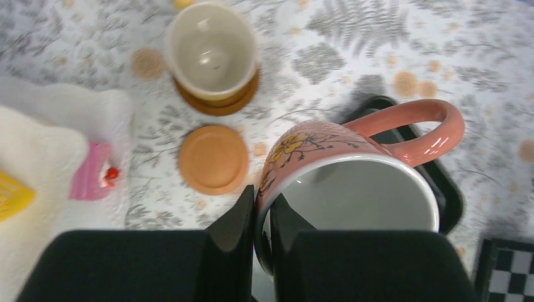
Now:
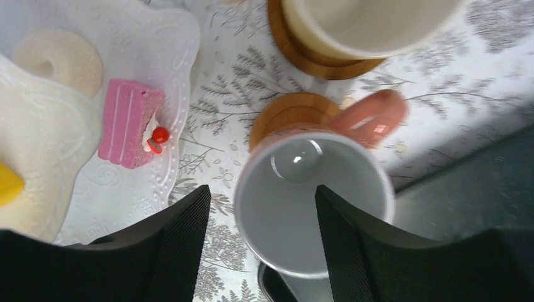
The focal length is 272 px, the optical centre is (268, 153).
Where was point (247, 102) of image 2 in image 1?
[172, 140]
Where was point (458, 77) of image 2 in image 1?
[301, 100]
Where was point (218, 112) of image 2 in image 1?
[152, 151]
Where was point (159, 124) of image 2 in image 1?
[110, 166]
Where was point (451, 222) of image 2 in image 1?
hidden
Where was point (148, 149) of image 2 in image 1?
[104, 185]
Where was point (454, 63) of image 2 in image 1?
[296, 93]
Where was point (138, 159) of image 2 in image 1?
[97, 193]
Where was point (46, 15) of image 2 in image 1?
[16, 107]
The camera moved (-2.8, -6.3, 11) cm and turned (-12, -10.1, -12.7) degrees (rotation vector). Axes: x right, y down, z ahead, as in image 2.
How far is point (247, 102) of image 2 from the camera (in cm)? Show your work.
In image 1: (172, 140)
Lens distortion: small
Corrected for the turn = (172, 140) rotated by (12, 10.1, 12.7) degrees = (232, 68)
Parallax in y = 68 - 102 = -34 px
Pixels from centre = 68 - 153 = -85 px
Depth = (focal length * move down - pixels from centre * move ahead) / parallax = (272 * (-6.3) - (-85) * 11) / (-34) = (-1713.6 - (-935)) / (-34) = -778.6 / (-34) = 22.9 cm
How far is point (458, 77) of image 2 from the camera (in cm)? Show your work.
In image 1: (301, 100)
Lens distortion: small
Corrected for the turn = (301, 100) rotated by (12, 10.1, 12.7) degrees = (374, 49)
Parallax in x = 374 - 458 = -84 px
Pixels from centre = 374 - 268 = 106 px
Depth = (focal length * move right - pixels from centre * move ahead) / parallax = (272 * (-2.8) - 106 * 11) / (-84) = (-761.6 - 1166) / (-84) = -1927.6 / (-84) = 22.9 cm
